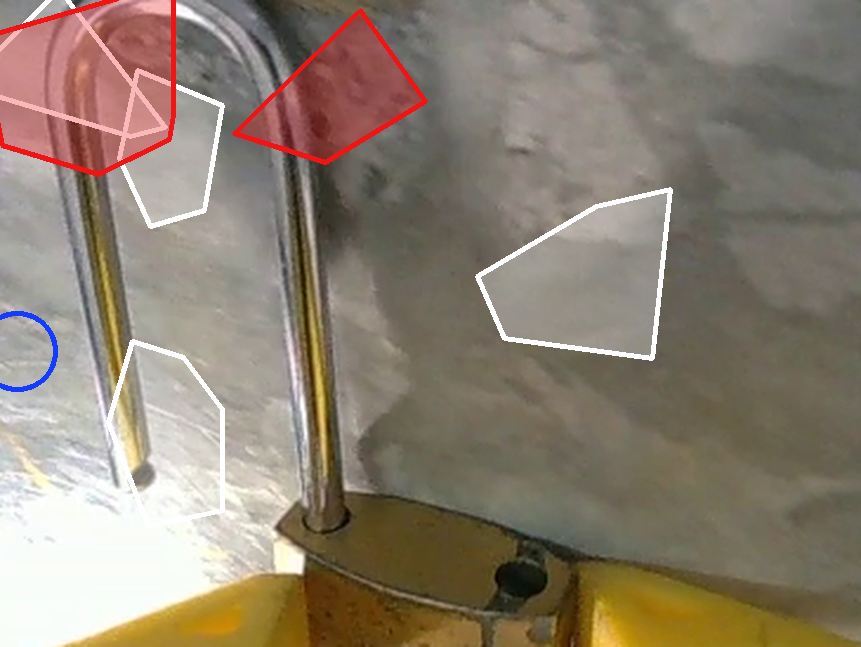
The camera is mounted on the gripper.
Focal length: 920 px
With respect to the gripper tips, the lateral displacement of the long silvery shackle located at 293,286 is 1.3 cm left.
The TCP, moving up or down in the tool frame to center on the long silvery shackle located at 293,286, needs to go 3.5 cm up.
